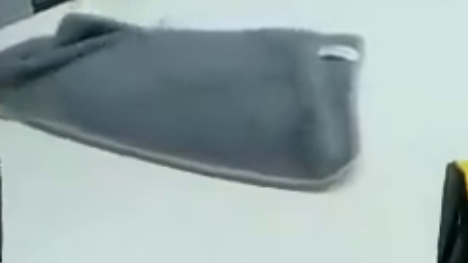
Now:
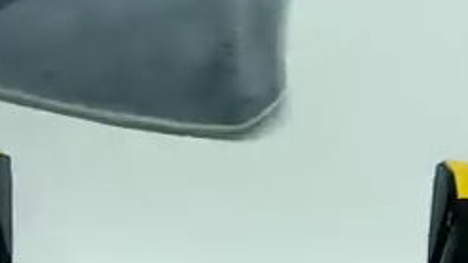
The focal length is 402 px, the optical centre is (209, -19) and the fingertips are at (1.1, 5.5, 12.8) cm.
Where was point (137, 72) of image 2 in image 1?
[218, 126]
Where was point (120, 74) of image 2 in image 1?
[202, 127]
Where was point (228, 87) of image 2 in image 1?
[306, 145]
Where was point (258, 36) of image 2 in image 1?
[332, 101]
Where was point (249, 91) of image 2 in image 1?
[326, 150]
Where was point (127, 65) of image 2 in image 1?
[209, 119]
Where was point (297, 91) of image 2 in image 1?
[371, 152]
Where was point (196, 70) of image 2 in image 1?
[274, 128]
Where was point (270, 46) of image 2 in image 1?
[343, 110]
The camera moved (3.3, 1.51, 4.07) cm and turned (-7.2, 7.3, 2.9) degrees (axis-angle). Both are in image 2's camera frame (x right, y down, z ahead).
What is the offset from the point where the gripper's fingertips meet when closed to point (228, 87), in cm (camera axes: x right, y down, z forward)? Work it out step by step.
In image 1: (306, 145)
Lens distortion: too large to triangulate
Depth: about 30.2 cm
Right of the camera: about 1.5 cm
Down from the camera: about 8.2 cm
Offset = (right, down, depth) - fingertips = (1.5, 8.2, 30.2) - (1.1, 5.5, 12.8) = (0.4, 2.7, 17.4) cm
Between the fingers? no
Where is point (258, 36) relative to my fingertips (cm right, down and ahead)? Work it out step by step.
In image 1: (332, 101)
Lens distortion: too large to triangulate
Depth: about 37.4 cm
Right of the camera = (x - centre x) * depth / focal length = (258 - 209) * 37.4 / 402 = 4.6 cm
Down from the camera = (y - centre y) * depth / focal length = (36 - (-19)) * 37.4 / 402 = 5.1 cm
Offset = (right, down, depth) - fingertips = (4.6, 5.1, 37.4) - (1.1, 5.5, 12.8) = (3.5, -0.4, 24.6) cm
Between the fingers? no
